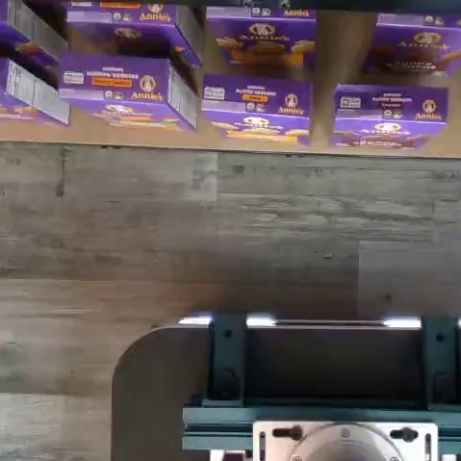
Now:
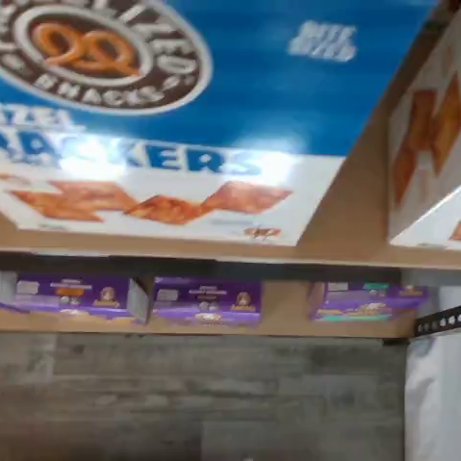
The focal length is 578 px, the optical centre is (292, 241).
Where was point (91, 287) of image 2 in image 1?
[275, 94]
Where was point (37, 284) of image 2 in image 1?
[222, 90]
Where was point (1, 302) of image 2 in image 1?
[180, 114]
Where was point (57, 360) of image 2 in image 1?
[220, 179]
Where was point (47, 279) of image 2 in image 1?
[233, 85]
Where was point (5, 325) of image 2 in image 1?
[175, 142]
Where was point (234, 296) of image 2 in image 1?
[419, 104]
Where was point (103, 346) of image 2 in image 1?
[262, 167]
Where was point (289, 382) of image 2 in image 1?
[445, 206]
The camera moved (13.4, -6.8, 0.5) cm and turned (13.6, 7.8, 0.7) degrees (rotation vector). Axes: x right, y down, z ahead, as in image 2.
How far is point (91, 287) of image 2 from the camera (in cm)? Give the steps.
In image 1: (275, 94)
Lens distortion: small
Corrected for the turn = (275, 94) rotated by (-13.6, -7.8, -0.7) degrees = (196, 234)
Parallax in x = 196 - 91 = 105 px
Pixels from centre = 196 - 292 = -96 px
Depth = (focal length * move right - pixels from centre * move ahead) / parallax = (578 * 13.4 - (-96) * 0.5) / 105 = (7745.2 - (-48)) / 105 = 7793.2 / 105 = 74.2 cm
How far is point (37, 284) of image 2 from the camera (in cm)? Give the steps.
In image 1: (222, 90)
Lens distortion: small
Corrected for the turn = (222, 90) rotated by (-13.6, -7.8, -0.7) degrees = (143, 230)
Parallax in x = 143 - 37 = 106 px
Pixels from centre = 143 - 292 = -149 px
Depth = (focal length * move right - pixels from centre * move ahead) / parallax = (578 * 13.4 - (-149) * 0.5) / 106 = (7745.2 - (-74.5)) / 106 = 7819.7 / 106 = 73.8 cm
